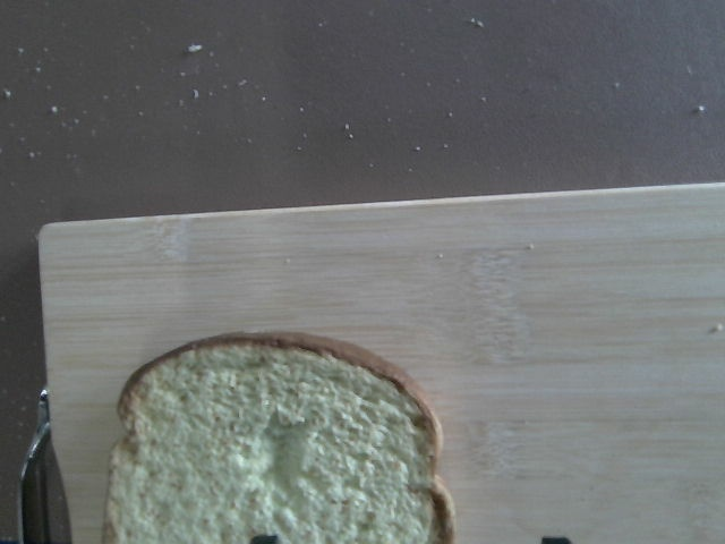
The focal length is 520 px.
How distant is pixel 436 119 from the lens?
190mm

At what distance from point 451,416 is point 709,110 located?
0.450 feet

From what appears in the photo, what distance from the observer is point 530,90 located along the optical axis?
7.32 inches

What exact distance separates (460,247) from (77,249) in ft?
0.451

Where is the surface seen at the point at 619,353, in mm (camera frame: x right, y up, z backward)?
(84, -27, -172)

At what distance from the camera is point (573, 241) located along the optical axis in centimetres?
17.2

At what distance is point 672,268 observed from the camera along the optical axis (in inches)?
6.65

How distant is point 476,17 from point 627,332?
12.1 centimetres

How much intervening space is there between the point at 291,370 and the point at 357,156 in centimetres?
8.2

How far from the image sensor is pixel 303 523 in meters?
0.168

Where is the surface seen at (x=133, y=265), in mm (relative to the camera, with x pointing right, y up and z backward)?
(-83, 2, -189)

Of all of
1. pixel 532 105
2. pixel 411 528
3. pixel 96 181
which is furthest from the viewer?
pixel 96 181

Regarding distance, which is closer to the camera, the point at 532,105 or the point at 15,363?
the point at 532,105

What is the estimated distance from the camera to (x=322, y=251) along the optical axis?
0.593 feet

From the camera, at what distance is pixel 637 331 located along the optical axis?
0.562ft

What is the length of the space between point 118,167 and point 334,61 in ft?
0.308

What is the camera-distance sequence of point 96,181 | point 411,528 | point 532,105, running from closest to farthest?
point 411,528
point 532,105
point 96,181

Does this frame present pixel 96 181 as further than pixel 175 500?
Yes

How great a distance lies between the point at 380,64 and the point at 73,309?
5.67 inches

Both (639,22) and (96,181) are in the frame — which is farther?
(96,181)

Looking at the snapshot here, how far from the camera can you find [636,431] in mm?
173

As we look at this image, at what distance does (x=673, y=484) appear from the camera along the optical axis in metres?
0.173

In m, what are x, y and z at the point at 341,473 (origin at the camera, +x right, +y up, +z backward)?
(-0.007, -0.065, -0.167)
